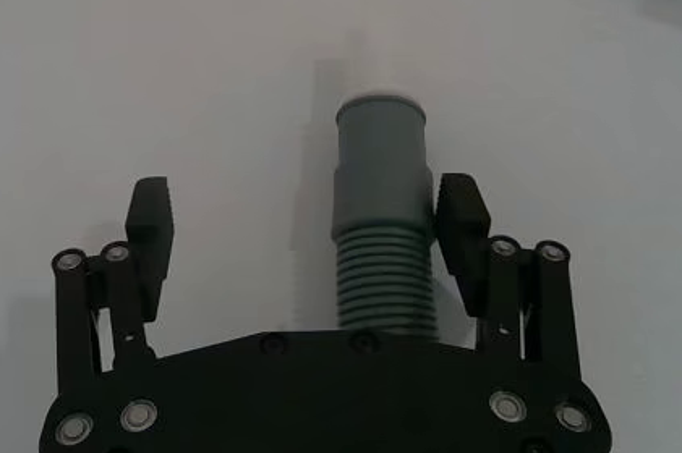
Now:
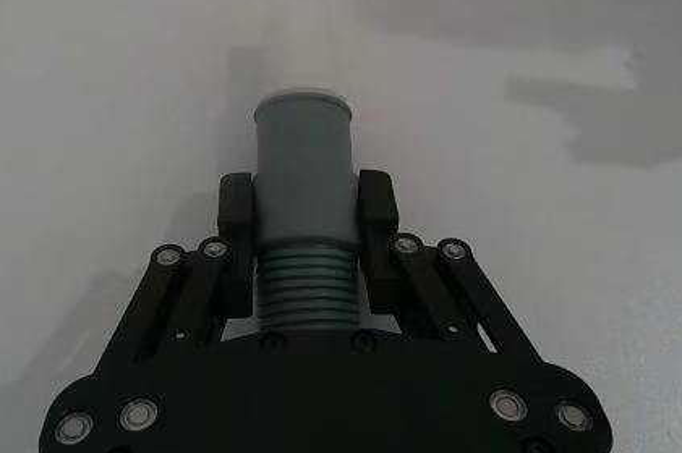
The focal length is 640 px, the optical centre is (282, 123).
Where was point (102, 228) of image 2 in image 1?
[200, 211]
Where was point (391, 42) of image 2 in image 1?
[465, 60]
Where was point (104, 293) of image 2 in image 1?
[199, 267]
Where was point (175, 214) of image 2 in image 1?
[263, 203]
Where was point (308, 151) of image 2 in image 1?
[384, 147]
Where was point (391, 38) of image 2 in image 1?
[466, 56]
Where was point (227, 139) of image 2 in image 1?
[312, 141]
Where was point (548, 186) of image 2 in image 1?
[614, 197]
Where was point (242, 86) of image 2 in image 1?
[327, 95]
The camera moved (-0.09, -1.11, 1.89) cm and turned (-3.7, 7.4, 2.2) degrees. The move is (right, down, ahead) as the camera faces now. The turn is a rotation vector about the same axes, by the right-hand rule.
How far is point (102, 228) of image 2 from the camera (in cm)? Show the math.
In image 1: (200, 211)
Lens distortion: small
Corrected for the turn = (200, 211) rotated by (3.7, -7.4, -2.2) degrees = (118, 176)
Parallax in y = 176 - 228 = -52 px
Pixels from centre = 176 - 123 = 53 px
Depth = (focal length × move down - pixels from centre × move ahead) / parallax = (640 × (-1.11) - 53 × 1.89) / (-52) = (-710.4 - 100.17) / (-52) = -810.57 / (-52) = 15.6 cm
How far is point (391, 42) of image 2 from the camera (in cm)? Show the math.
In image 1: (465, 60)
Lens distortion: small
Corrected for the turn = (465, 60) rotated by (3.7, -7.4, -2.2) degrees = (376, 15)
Parallax in y = 15 - 42 = -27 px
Pixels from centre = 15 - 123 = -108 px
Depth = (focal length × move down - pixels from centre × move ahead) / parallax = (640 × (-1.11) - (-108) × 1.89) / (-27) = (-710.4 - (-204.12)) / (-27) = -506.28 / (-27) = 18.8 cm
